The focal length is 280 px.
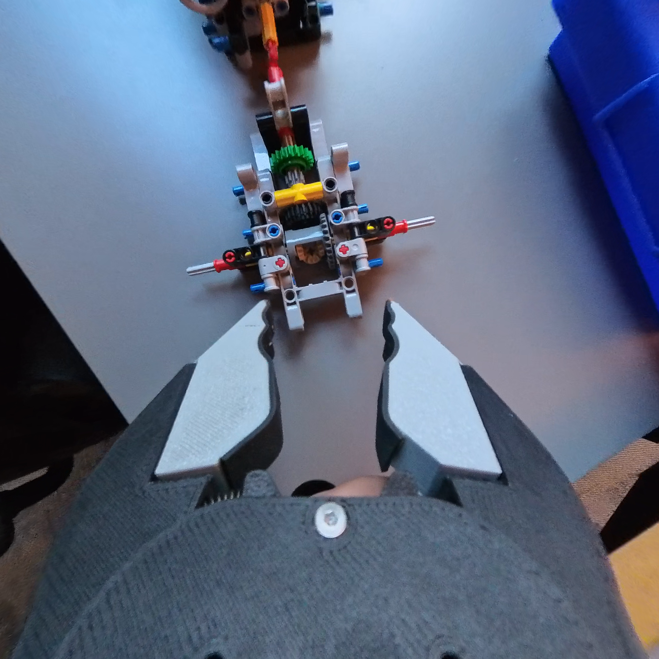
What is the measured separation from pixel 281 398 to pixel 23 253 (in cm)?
16.7

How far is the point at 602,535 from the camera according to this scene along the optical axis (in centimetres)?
17.3

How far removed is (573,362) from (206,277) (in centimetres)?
22.8

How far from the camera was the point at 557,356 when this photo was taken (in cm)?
17.0

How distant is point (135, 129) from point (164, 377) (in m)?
0.141

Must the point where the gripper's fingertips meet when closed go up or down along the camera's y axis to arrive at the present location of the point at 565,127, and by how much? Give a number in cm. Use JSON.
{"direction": "up", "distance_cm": 10.7}

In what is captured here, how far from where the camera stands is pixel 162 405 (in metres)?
0.076

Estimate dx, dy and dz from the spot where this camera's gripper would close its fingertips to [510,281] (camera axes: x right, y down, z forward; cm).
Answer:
(11.1, -1.5, 1.5)

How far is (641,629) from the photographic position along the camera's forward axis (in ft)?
0.365

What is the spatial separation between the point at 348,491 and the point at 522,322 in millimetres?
142

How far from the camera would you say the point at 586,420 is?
172mm

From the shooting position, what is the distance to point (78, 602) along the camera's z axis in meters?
0.043

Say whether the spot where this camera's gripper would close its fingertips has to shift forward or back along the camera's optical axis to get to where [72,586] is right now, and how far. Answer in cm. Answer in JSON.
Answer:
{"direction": "back", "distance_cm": 10.8}

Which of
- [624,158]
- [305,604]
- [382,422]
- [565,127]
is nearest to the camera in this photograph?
[305,604]

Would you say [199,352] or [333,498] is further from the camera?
[199,352]

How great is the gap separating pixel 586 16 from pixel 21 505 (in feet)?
2.272

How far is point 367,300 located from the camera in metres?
0.165

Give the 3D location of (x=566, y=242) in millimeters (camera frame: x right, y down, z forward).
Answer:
(144, -53, 168)

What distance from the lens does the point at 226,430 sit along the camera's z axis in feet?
0.229

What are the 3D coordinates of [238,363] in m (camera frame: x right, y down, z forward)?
(-0.030, 0.011, 0.092)

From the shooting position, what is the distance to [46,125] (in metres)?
0.154

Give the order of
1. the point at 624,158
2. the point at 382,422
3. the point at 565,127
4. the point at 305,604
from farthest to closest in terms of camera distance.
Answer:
the point at 565,127 > the point at 624,158 > the point at 382,422 > the point at 305,604

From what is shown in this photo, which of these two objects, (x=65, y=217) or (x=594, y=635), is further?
(x=65, y=217)

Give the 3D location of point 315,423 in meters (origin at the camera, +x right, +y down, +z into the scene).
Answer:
(-0.008, 0.056, 0.166)

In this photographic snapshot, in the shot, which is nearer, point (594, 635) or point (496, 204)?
point (594, 635)

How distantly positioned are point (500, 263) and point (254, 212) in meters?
0.146

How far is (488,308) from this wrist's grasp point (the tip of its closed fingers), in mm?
98
